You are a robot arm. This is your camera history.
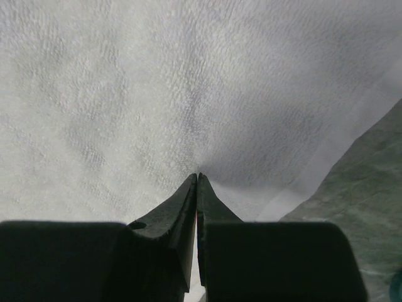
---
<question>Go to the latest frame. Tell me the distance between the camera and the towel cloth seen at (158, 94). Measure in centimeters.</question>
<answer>12.6 centimetres</answer>
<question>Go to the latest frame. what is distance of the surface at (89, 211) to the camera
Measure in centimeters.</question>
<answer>19.0 centimetres</answer>
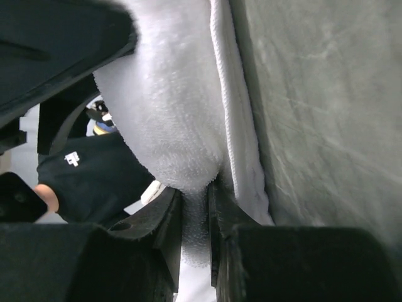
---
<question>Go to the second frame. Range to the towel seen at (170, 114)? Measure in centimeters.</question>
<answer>10.0 centimetres</answer>
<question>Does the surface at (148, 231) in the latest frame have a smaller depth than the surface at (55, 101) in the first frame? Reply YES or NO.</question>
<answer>YES</answer>
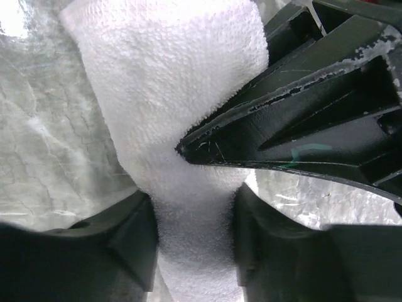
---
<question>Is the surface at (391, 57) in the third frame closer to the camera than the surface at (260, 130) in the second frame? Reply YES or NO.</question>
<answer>YES</answer>
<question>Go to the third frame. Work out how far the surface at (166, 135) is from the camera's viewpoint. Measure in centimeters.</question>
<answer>10.3 centimetres</answer>
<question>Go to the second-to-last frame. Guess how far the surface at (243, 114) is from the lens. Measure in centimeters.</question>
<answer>10.0 centimetres</answer>
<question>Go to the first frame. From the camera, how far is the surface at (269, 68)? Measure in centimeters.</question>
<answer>11.4 centimetres</answer>
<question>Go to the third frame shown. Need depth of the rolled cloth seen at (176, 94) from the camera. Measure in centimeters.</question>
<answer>9.5 centimetres</answer>
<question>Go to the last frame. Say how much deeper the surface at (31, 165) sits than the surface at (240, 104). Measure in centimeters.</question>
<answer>3.6 centimetres</answer>
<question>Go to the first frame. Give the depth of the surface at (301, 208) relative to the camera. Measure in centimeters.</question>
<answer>17.0 centimetres</answer>
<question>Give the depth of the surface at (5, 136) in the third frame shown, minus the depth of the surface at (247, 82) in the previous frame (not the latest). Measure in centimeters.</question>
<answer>2.5 centimetres</answer>
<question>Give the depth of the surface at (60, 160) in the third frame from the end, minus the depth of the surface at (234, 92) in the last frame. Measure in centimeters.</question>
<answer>6.1 centimetres</answer>
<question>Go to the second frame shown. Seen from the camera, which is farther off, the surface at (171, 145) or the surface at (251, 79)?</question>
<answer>The surface at (171, 145)</answer>
